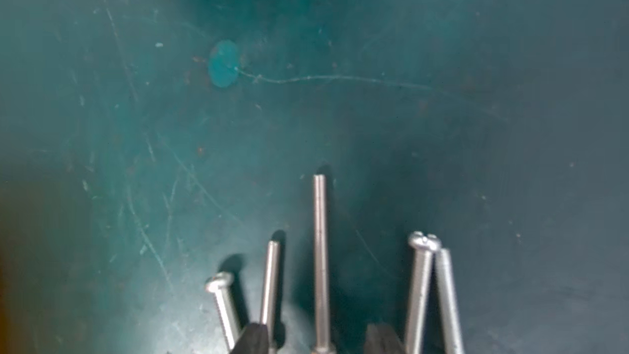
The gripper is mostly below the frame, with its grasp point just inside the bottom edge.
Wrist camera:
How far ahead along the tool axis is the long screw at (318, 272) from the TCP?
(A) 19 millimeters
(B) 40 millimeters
(A)
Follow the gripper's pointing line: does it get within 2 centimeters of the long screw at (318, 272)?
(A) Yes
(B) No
(A)
